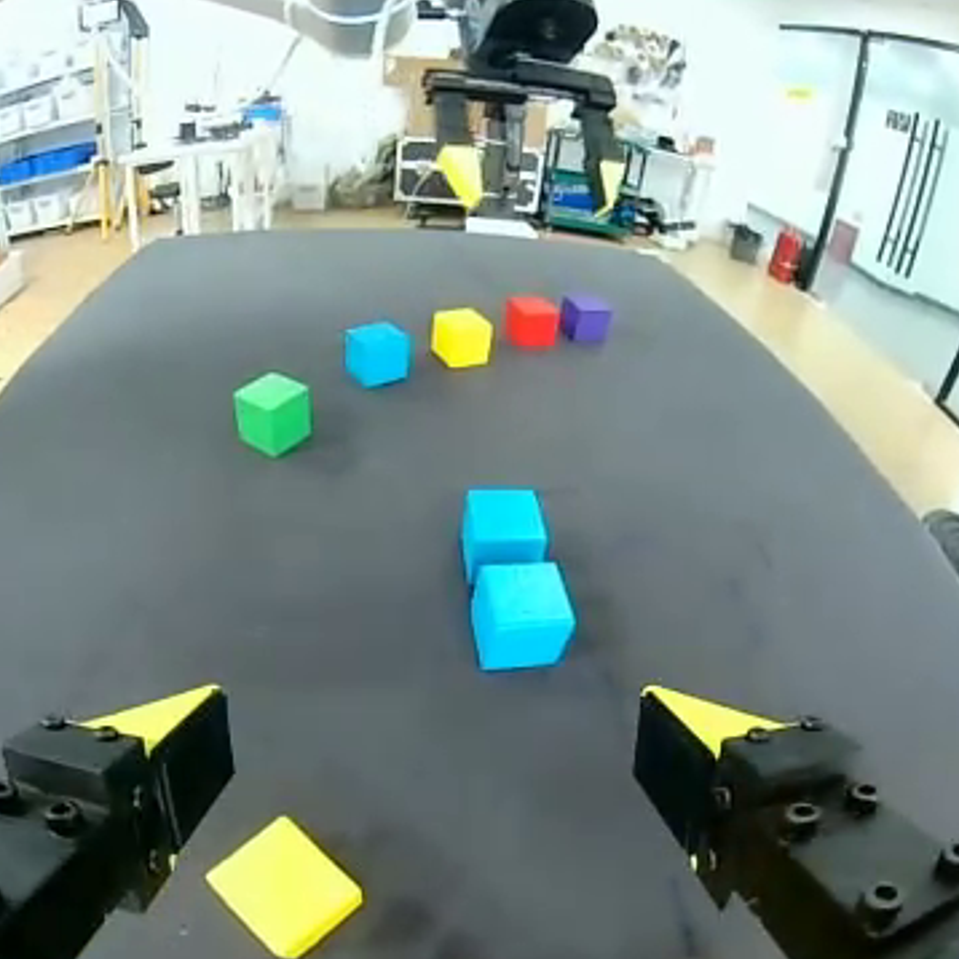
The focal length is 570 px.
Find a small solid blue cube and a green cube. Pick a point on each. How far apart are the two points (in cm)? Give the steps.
Small solid blue cube: pixel (523, 612), depth ≈ 19.6 cm
Green cube: pixel (271, 408), depth ≈ 27.6 cm
Difference across the image ≈ 14.5 cm
Depth difference = 27.6 - 19.6 = 8.0 cm
Straight-line distance = √(difference across the image² + depth difference²) = √(14.5² + 8.0²) = 16.6 cm
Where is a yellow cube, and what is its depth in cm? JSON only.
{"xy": [285, 890], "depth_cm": 11.5}
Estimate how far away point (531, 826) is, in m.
0.164
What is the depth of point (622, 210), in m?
3.828
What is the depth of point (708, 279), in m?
3.356
